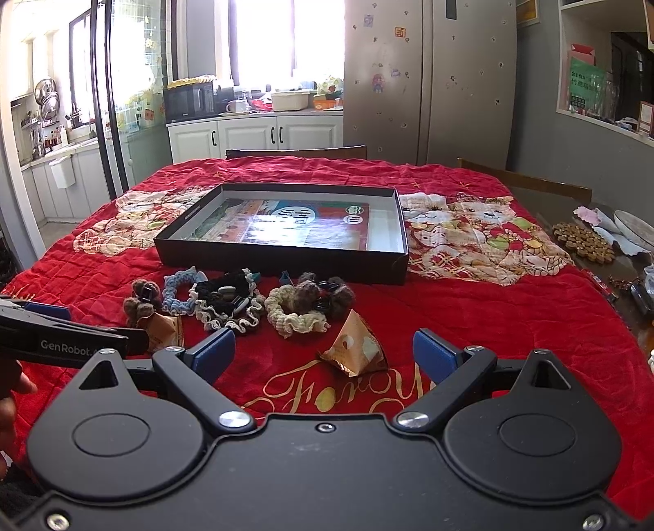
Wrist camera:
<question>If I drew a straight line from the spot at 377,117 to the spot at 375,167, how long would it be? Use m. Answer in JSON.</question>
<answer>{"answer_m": 0.88}</answer>
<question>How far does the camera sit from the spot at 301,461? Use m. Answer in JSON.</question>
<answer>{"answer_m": 0.04}</answer>
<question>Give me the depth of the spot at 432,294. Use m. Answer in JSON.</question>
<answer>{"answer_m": 0.32}</answer>
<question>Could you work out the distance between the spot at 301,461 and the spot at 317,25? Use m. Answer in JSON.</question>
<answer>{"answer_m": 2.53}</answer>
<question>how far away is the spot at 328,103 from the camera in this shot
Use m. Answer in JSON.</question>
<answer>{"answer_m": 1.87}</answer>
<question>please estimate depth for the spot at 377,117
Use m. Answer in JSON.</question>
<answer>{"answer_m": 1.42}</answer>
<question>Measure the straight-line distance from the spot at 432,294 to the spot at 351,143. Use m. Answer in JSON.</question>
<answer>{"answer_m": 1.36}</answer>
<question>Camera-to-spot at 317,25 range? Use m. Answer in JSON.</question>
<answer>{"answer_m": 1.82}</answer>
